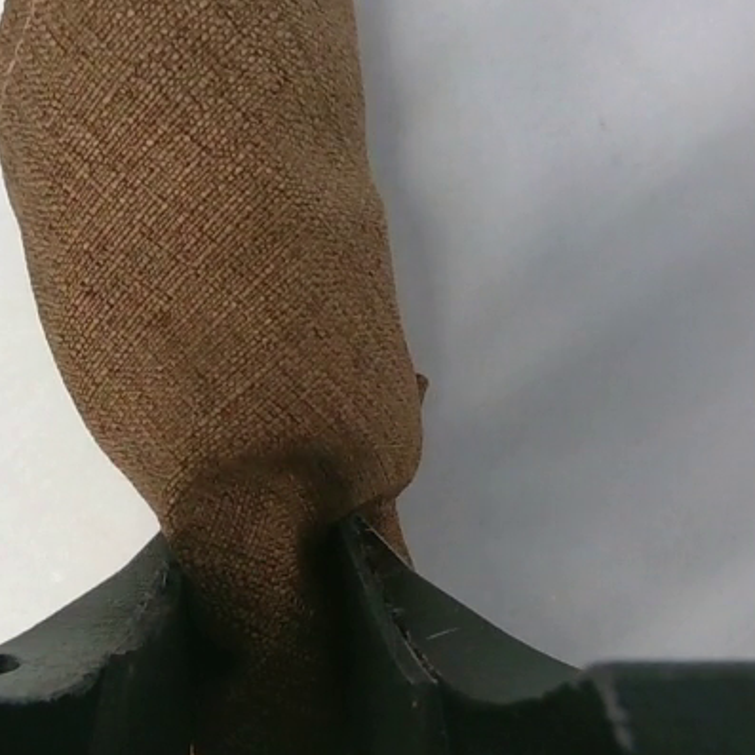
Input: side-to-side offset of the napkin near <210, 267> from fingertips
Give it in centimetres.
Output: left 0.8
